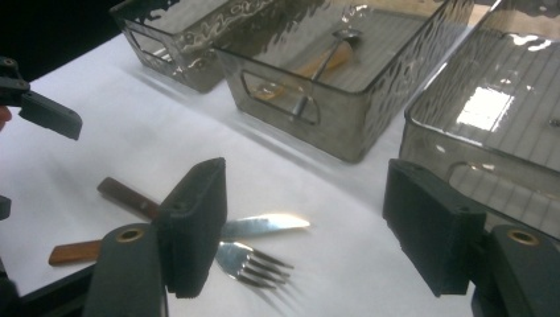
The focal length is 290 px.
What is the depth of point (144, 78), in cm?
38.7
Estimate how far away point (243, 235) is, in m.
0.218
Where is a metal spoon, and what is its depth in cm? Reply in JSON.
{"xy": [345, 35], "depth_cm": 33.8}
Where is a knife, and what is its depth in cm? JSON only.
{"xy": [251, 227], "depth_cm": 22.2}
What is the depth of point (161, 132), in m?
0.311
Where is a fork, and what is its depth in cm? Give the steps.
Position in the image: (250, 266)
Edges: (244, 283), (258, 251)
Size in the image = √((258 − 244)² + (283 − 251)²) = 35 px
Real size ≈ 2.3 cm
Depth = focal length × real size ÷ size in the image = 290 × 2.3 ÷ 35 = 19.1 cm
